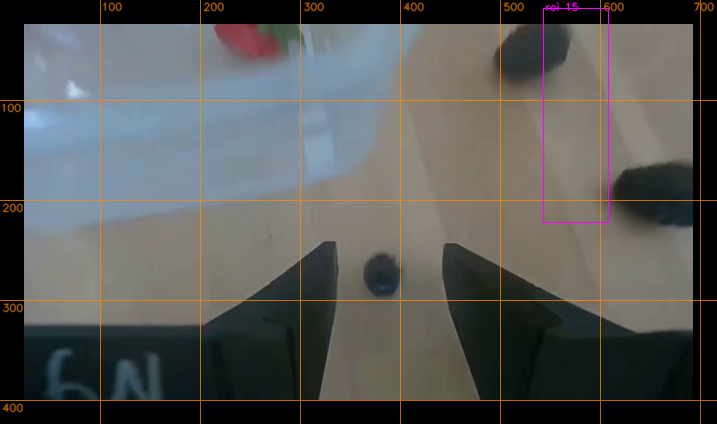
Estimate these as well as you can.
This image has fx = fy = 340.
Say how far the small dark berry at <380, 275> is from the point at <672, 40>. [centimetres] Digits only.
16.0

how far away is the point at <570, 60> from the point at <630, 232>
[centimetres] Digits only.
7.7

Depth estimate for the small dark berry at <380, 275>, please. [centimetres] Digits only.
12.2

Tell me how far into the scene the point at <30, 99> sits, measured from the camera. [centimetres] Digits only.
16.0

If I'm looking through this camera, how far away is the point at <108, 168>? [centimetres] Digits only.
13.9

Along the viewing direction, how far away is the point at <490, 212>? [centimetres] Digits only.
12.9

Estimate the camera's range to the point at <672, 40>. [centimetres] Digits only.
14.3

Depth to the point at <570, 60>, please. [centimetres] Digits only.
14.4

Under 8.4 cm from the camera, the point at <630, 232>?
No.

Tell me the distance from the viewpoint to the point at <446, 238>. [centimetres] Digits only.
12.7

